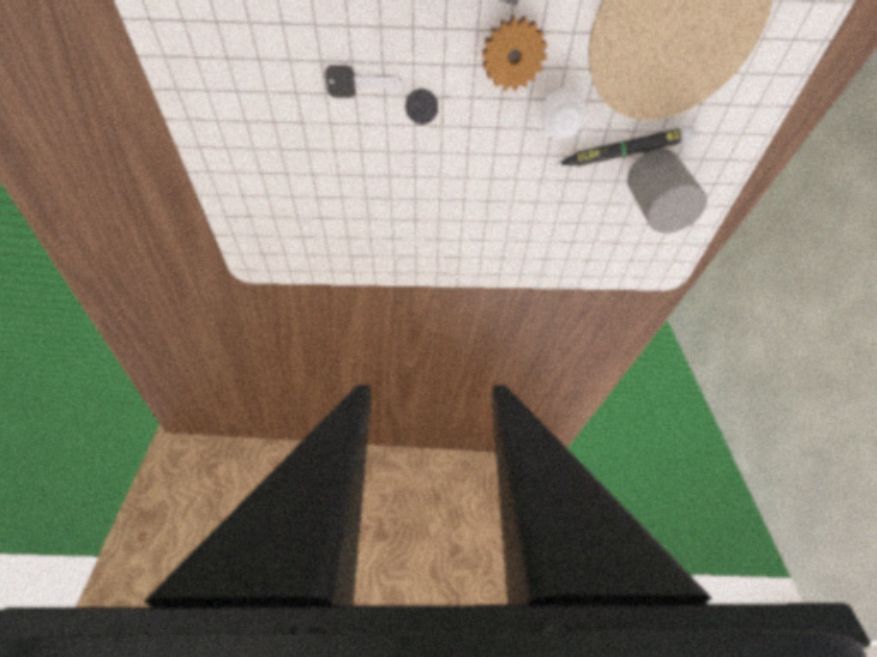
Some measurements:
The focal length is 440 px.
Relative to the gripper, is the cylinder on the left? Yes or no? -> no
Please report the left/right offset of the key from the gripper. [meters] -> From here, 0.052m to the left.
Along the approach vector, what's the offset from the TCP to the ball? [meters] -> About 0.222m.
Follow the gripper's pointing line: does it get within 0.03m of the gear? Yes or no? -> no
how far from point (144, 279) are the gripper tips right now
[meters] -> About 0.413m straight-line.
From the tips of the fingers, how far forward along the approach axis is the pen? [meters] -> I'd say 0.240m.
